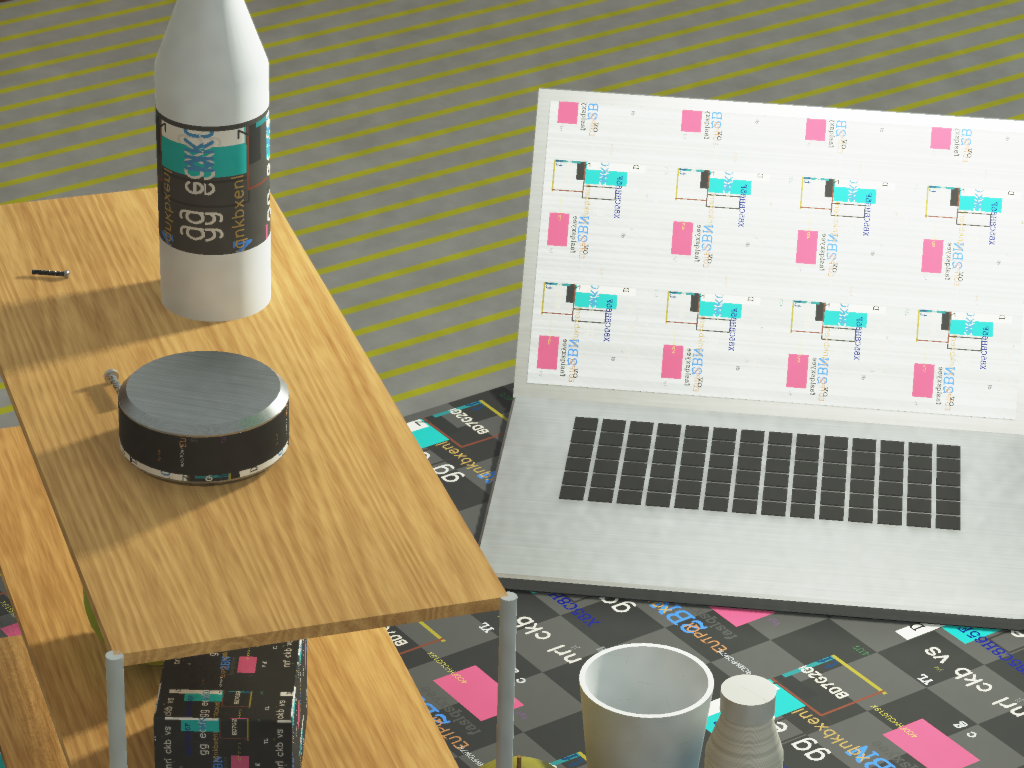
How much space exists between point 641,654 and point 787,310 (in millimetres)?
495

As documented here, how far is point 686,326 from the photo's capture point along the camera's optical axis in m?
2.378

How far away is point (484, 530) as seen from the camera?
2.223m

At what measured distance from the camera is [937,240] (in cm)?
237.0

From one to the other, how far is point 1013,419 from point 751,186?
24.2cm

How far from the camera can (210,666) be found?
1686 millimetres

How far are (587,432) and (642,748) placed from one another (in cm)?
48.3

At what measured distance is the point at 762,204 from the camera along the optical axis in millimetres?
2382

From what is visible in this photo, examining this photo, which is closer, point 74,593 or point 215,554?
point 215,554

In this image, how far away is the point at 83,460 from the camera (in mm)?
1715

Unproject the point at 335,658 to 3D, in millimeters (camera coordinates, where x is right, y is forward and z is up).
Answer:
(-94, 1829, -146)

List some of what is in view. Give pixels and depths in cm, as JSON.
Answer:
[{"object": "bolt", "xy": [112, 379], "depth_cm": 177.9}, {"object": "laptop", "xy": [769, 361], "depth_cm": 237.0}]

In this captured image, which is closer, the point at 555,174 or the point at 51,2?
the point at 555,174

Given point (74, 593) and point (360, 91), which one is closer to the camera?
point (74, 593)

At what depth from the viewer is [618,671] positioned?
1937 millimetres

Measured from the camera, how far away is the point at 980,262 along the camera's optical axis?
7.761ft

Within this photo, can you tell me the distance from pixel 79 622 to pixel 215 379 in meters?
0.206

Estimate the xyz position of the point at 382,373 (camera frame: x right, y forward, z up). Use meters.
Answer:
(-0.164, 4.348, 0.013)
